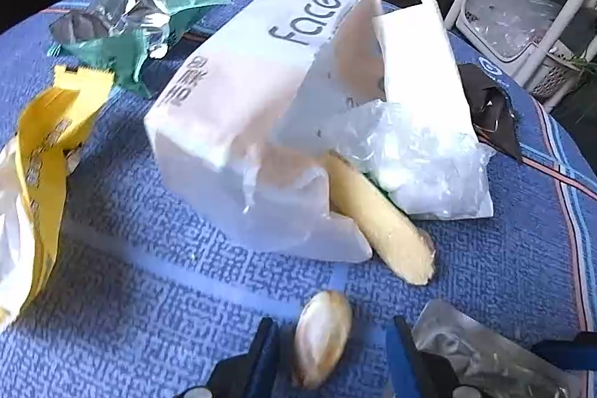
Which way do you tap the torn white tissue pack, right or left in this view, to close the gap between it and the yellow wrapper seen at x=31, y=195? left
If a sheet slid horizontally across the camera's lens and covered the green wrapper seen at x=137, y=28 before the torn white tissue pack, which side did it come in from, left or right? left
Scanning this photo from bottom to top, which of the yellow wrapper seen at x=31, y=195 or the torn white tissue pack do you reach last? the torn white tissue pack
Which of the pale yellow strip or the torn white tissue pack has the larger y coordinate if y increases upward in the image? the torn white tissue pack
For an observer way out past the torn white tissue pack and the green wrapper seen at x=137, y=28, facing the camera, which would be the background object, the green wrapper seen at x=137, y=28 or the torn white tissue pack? the torn white tissue pack
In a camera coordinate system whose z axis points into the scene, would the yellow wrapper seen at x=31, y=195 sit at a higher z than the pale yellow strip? no
